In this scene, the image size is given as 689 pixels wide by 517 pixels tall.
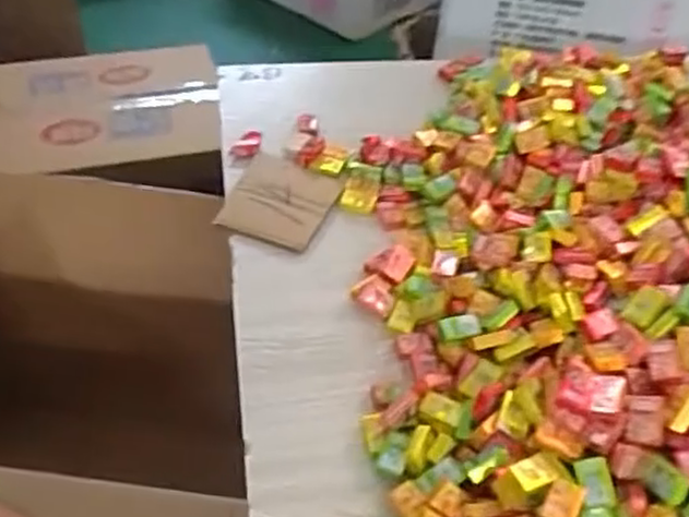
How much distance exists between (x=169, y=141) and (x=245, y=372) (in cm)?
80.5

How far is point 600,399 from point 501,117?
1.022 feet

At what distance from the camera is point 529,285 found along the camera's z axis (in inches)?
20.85

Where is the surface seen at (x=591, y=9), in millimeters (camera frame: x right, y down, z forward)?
(321, -324, 1048)

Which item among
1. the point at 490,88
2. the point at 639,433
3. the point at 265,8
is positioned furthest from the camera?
the point at 265,8

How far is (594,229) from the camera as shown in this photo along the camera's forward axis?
55.2 centimetres

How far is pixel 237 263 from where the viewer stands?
598 mm

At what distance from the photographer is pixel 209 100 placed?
133.0 cm

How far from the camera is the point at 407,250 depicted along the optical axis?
605 millimetres

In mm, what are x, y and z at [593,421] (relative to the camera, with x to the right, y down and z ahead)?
(137, 90, 442)

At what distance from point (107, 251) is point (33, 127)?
35.7 centimetres

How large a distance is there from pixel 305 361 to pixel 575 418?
17.9cm

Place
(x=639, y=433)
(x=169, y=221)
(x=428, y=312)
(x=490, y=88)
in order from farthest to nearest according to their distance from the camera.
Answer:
1. (x=169, y=221)
2. (x=490, y=88)
3. (x=428, y=312)
4. (x=639, y=433)

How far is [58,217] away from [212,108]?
35.6cm

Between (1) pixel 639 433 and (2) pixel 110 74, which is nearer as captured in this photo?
(1) pixel 639 433

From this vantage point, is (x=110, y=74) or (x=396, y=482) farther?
(x=110, y=74)

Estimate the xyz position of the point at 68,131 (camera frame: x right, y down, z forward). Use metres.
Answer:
(-0.435, -0.200, 1.255)

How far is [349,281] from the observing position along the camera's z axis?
1.927 feet

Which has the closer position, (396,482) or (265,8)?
(396,482)

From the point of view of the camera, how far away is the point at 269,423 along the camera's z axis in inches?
19.63

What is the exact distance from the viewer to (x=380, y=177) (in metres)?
0.657

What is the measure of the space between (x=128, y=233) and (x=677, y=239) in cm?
71.0

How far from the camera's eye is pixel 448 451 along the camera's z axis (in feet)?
1.538
